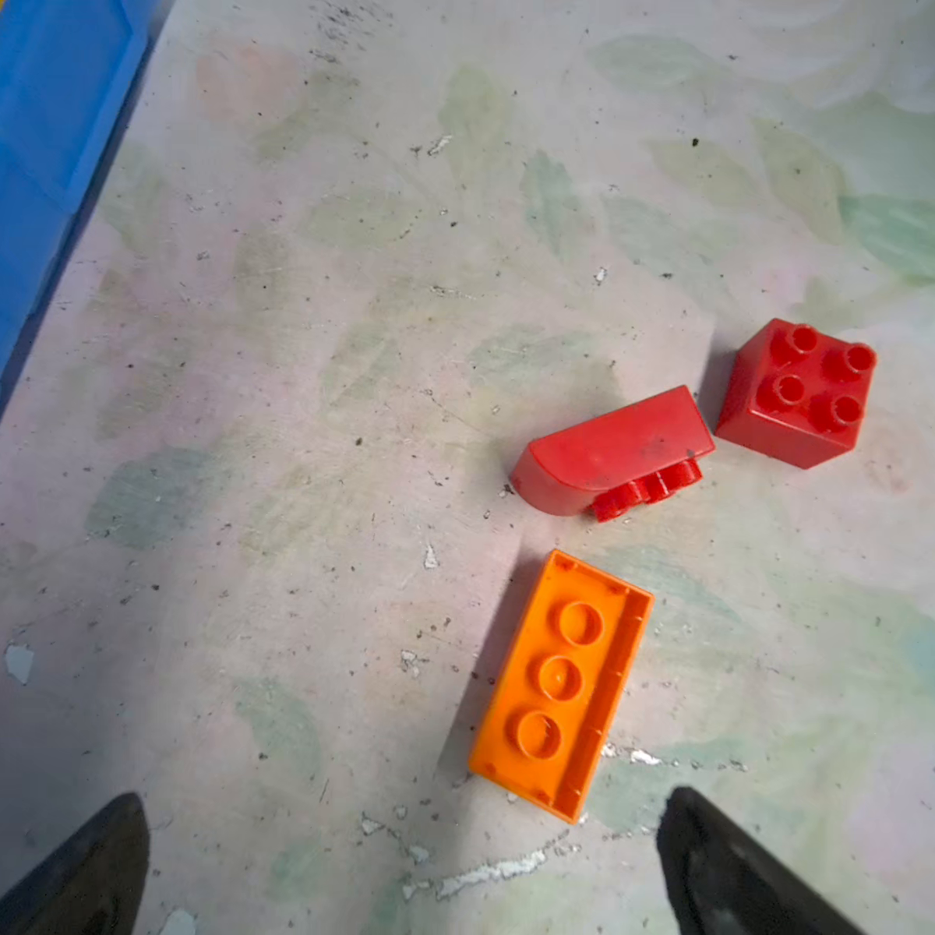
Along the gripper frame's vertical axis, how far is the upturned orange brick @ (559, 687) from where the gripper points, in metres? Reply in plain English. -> The up/down offset of the upturned orange brick @ (559, 687) from the tool axis, in the gripper's own frame, is 0.026 metres down.
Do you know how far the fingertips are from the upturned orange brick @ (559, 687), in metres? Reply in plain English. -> The Euclidean distance from the gripper fingertips to the upturned orange brick @ (559, 687) is 0.072 metres.
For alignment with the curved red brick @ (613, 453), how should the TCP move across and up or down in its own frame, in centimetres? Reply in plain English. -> To line the gripper up with the curved red brick @ (613, 453) in its own frame, it should move 5.7 centimetres to the right and 3.4 centimetres up.
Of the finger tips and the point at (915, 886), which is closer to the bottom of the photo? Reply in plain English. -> The point at (915, 886) is closer to the bottom edge than the finger tips.
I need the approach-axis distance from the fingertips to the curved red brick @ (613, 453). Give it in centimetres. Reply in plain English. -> Projected onto the approach axis, the distance from the fingertips to the curved red brick @ (613, 453) comes to 7.0 centimetres.
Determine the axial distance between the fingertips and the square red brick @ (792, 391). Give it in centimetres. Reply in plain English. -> Looking down the gripper's axis, the fingertips are behind the square red brick @ (792, 391) by 8.9 centimetres.
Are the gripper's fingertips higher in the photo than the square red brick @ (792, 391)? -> No.
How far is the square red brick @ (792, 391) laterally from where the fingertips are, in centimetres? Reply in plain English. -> Centering the tool tip on the square red brick @ (792, 391) calls for a sideways translation of 11.5 centimetres to the right.
